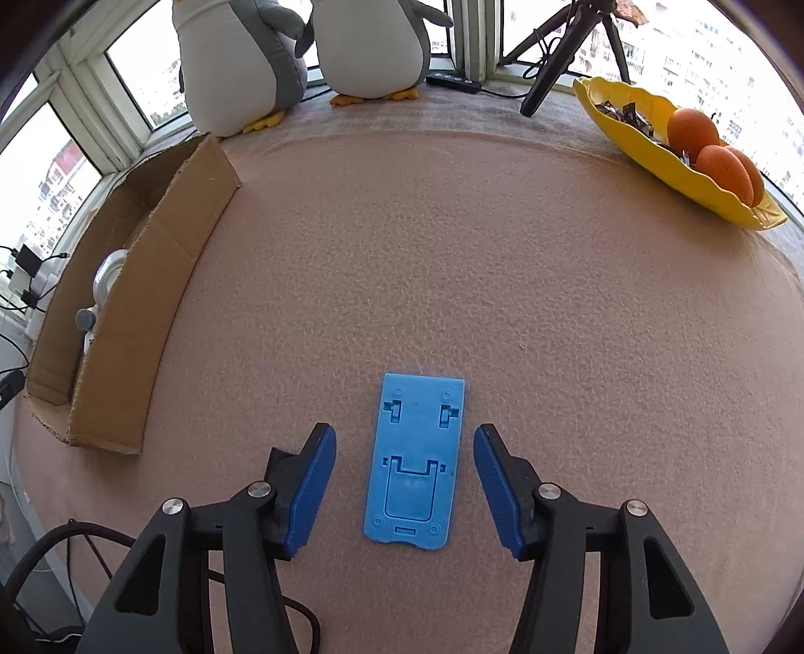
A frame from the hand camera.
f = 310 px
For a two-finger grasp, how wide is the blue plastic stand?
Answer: About 3.6 centimeters.
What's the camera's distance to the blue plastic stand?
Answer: Estimated at 12.6 centimeters.
